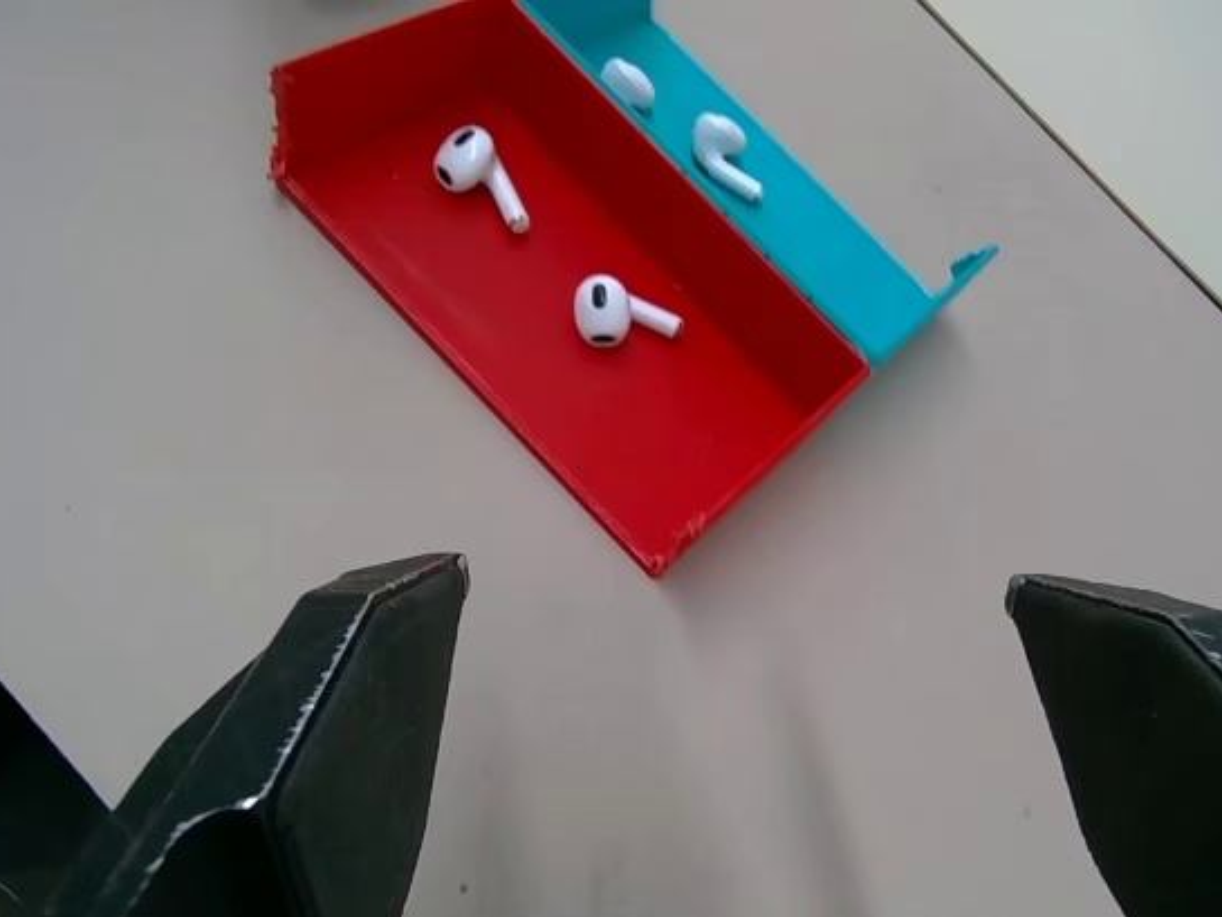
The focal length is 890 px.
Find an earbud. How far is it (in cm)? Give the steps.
Location: (718, 135)
Edges: (710, 113), (736, 194)
Size in the image = √((736 − 710)² + (194 − 113)²) = 85 px
Actual size ≈ 2.6 cm
Depth = focal length × actual size / size in the image = 890 × 2.6 / 85 = 27.2 cm
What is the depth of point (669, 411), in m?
0.246
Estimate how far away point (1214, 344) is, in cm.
34.4
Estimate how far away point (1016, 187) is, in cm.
33.9
